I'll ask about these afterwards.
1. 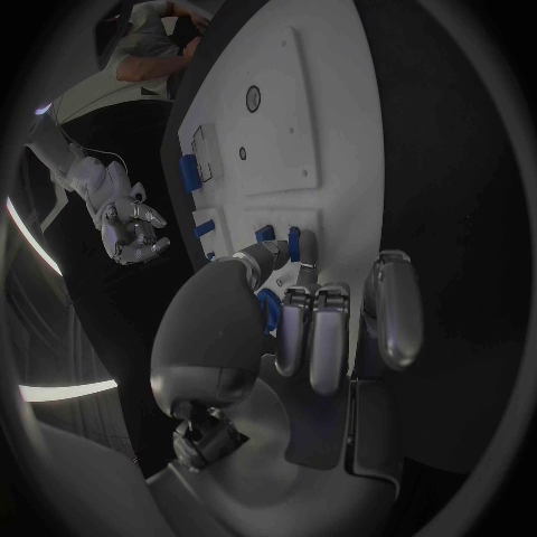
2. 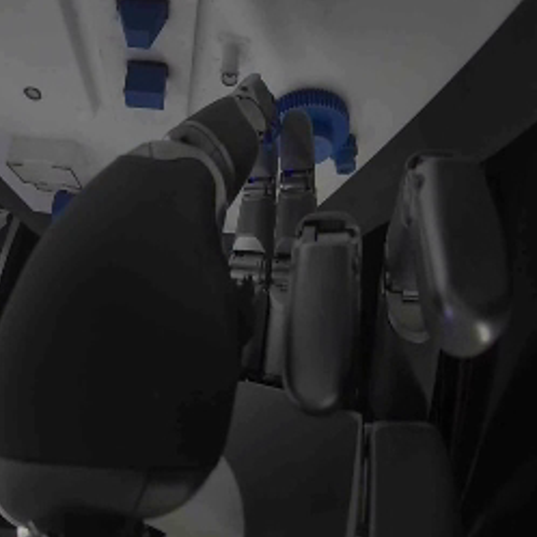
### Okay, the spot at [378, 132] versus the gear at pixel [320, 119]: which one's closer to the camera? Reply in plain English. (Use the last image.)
The gear at pixel [320, 119] is in front.

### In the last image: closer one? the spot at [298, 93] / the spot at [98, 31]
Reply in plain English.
The spot at [98, 31].

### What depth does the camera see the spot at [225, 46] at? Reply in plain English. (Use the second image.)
Around 5.4 in.

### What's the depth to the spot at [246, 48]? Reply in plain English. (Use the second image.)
Roughly 5.5 in.

